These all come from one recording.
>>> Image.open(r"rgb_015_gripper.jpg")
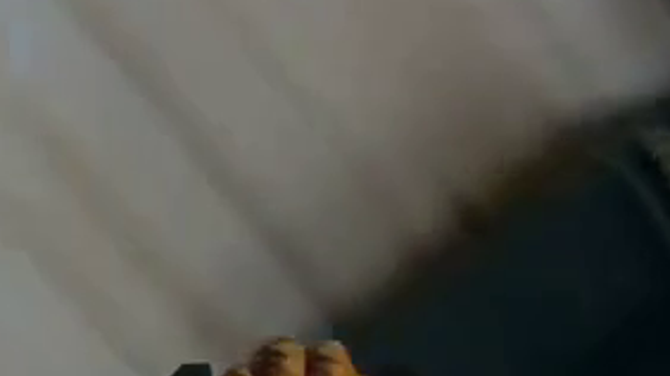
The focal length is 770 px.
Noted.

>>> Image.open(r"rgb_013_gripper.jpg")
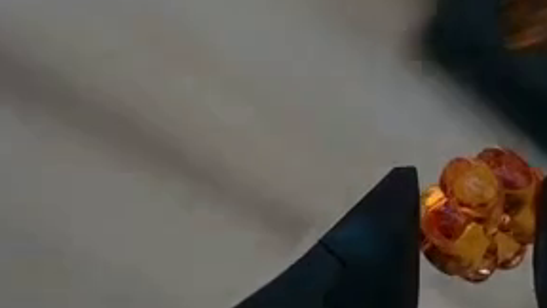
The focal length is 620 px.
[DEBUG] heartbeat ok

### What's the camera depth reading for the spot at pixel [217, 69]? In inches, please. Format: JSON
{"answer_in": 8.2}

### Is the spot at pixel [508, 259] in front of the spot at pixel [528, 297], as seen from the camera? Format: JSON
{"answer": true}

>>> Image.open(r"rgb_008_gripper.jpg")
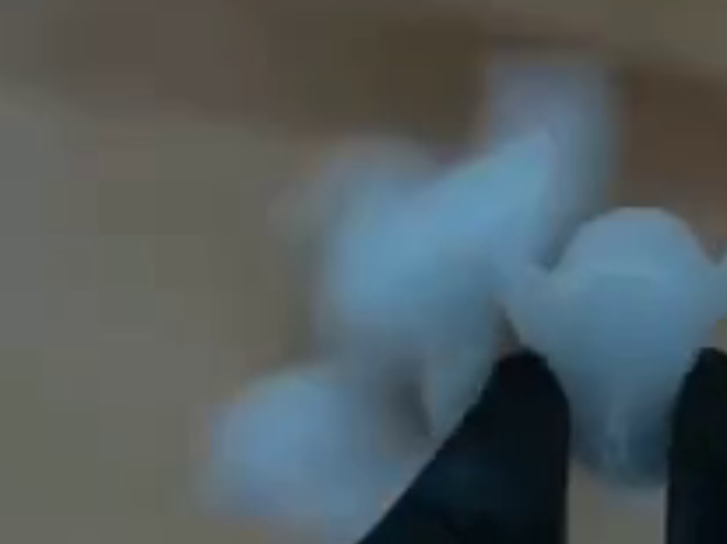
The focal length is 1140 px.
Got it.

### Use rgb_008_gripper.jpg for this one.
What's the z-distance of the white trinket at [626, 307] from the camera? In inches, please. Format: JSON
{"answer_in": 4.3}

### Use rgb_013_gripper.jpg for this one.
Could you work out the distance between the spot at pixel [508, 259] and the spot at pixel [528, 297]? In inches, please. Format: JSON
{"answer_in": 6.6}

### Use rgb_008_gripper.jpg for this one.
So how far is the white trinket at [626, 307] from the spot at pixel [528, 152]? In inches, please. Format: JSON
{"answer_in": 0.7}

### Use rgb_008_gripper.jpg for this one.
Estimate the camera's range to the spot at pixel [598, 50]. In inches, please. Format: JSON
{"answer_in": 4.1}

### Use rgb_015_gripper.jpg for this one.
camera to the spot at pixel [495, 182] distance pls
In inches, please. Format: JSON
{"answer_in": 9.3}

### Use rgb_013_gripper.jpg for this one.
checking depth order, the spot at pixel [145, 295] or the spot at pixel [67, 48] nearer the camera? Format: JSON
{"answer": "spot at pixel [67, 48]"}

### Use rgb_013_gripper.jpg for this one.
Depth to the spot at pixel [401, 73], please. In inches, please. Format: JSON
{"answer_in": 8.3}

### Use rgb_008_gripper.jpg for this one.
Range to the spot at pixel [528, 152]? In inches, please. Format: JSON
{"answer_in": 4.3}

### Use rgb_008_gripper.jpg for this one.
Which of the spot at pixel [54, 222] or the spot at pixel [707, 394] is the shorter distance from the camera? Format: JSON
{"answer": "spot at pixel [707, 394]"}

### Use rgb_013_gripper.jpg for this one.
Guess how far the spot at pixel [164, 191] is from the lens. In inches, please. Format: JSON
{"answer_in": 8.8}

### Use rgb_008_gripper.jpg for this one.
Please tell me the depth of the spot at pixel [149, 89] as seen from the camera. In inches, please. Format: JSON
{"answer_in": 4.4}

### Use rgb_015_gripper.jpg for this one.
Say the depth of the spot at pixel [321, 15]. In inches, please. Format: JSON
{"answer_in": 8.5}

